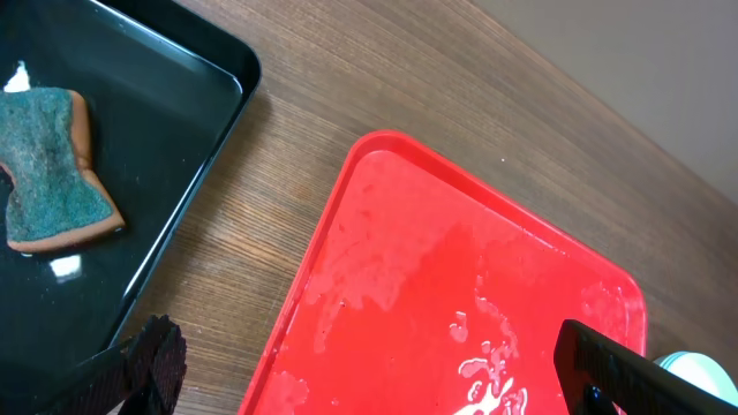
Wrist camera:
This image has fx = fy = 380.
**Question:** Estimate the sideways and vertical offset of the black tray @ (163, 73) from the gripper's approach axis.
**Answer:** 15.5 cm to the left; 4.1 cm up

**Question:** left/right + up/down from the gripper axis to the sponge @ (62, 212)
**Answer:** 17.4 cm to the left; 2.3 cm down

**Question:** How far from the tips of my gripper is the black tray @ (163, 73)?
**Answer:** 27.5 cm

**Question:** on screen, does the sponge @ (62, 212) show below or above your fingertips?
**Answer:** above

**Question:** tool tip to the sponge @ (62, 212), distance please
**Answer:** 21.1 cm

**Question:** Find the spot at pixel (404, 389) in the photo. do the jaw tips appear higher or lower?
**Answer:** higher

